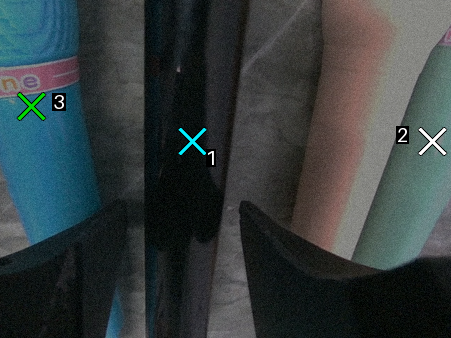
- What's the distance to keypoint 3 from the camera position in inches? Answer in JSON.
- {"estimate_in": 3.9}
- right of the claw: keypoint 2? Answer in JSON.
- {"estimate": true}
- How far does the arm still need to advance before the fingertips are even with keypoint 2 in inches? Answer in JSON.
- {"estimate_in": 0.5}
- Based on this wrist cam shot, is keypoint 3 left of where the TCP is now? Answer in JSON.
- {"estimate": true}
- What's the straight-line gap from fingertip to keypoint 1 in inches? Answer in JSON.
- {"estimate_in": 1.5}
